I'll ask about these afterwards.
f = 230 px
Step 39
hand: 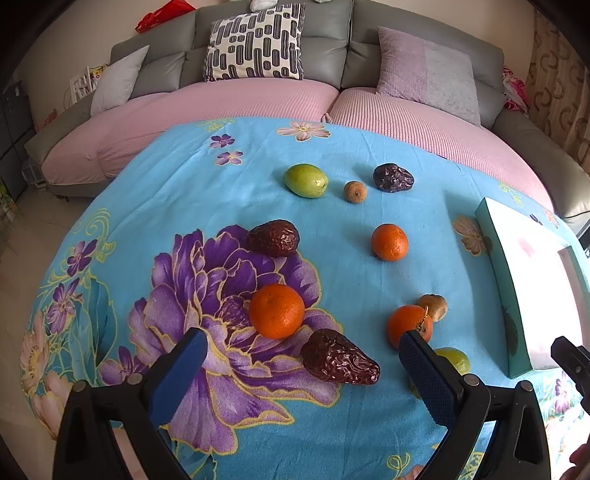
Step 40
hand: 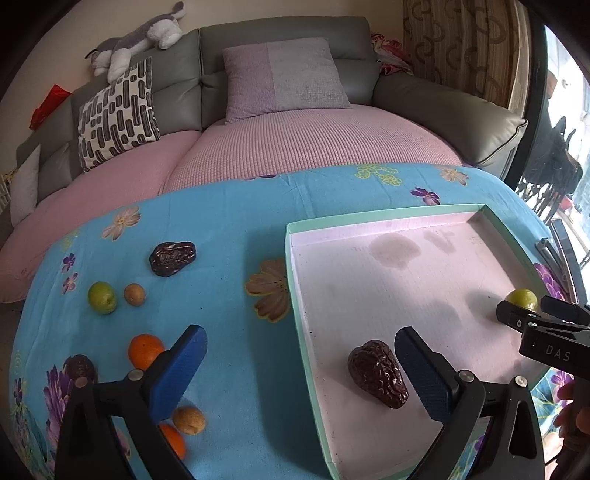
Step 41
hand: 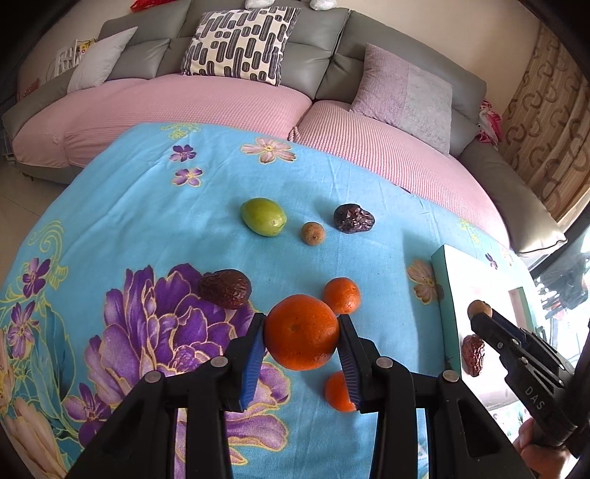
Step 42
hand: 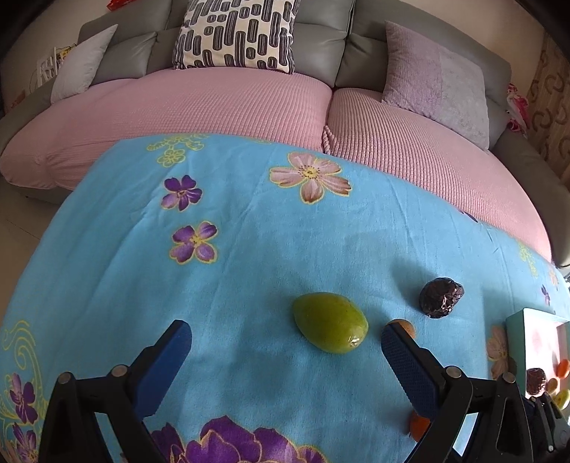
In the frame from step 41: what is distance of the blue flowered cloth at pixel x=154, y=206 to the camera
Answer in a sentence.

The blue flowered cloth at pixel x=154, y=206 lies at roughly 214 mm from the camera.

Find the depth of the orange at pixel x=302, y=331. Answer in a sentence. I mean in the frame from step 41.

Relative to the camera, the orange at pixel x=302, y=331 sits at a depth of 96 mm.

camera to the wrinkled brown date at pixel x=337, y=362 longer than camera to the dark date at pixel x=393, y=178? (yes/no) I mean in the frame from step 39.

No

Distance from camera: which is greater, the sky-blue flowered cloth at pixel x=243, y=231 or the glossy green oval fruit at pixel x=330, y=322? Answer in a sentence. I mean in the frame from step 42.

Comparing the glossy green oval fruit at pixel x=330, y=322 and the sky-blue flowered cloth at pixel x=243, y=231, the more distant object is the sky-blue flowered cloth.

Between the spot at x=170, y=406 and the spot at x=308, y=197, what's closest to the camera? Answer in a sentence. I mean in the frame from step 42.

Between the spot at x=308, y=197 and the spot at x=170, y=406, the nearer to the camera turns out to be the spot at x=170, y=406.

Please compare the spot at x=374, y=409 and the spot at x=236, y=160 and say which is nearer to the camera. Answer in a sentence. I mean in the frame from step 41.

Looking at the spot at x=374, y=409 and the spot at x=236, y=160, the camera sits closer to the spot at x=374, y=409.

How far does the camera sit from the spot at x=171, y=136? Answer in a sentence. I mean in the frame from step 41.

The spot at x=171, y=136 has a depth from the camera of 292 mm.

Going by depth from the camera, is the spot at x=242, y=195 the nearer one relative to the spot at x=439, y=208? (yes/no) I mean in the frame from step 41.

Yes

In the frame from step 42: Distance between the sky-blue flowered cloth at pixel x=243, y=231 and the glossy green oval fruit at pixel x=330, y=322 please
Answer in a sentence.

Between the sky-blue flowered cloth at pixel x=243, y=231 and the glossy green oval fruit at pixel x=330, y=322, the distance is 101 mm.

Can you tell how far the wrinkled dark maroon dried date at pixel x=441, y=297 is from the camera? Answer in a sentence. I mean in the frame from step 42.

In camera coordinates, the wrinkled dark maroon dried date at pixel x=441, y=297 has a depth of 145 mm.

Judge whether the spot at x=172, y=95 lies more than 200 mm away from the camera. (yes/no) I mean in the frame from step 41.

Yes

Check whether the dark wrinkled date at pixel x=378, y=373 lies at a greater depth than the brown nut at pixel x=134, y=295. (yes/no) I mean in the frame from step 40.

No

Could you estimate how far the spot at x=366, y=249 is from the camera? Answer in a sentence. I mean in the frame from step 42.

In camera coordinates, the spot at x=366, y=249 has a depth of 195 mm.

